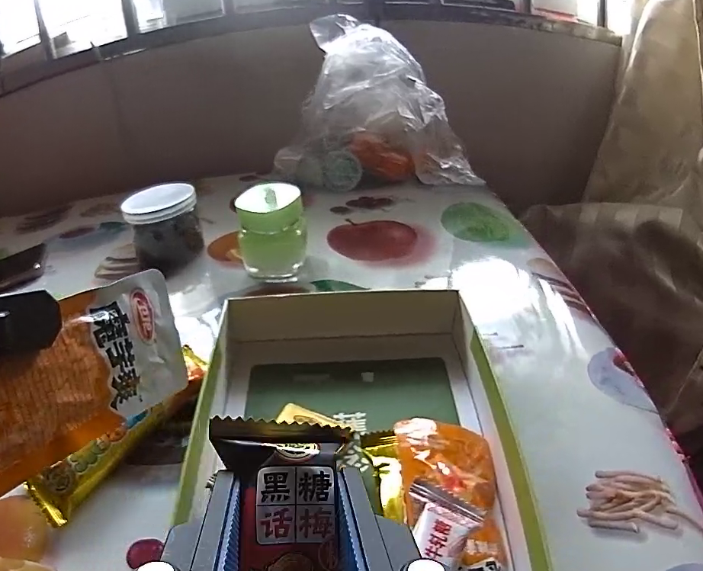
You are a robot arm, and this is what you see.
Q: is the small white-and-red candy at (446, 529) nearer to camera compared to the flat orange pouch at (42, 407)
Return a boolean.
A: False
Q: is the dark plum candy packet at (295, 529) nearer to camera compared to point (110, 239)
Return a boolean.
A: True
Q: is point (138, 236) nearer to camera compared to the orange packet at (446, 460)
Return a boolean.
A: False
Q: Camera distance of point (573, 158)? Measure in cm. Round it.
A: 66
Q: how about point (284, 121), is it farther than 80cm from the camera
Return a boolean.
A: False
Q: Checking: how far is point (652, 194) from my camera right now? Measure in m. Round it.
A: 0.59
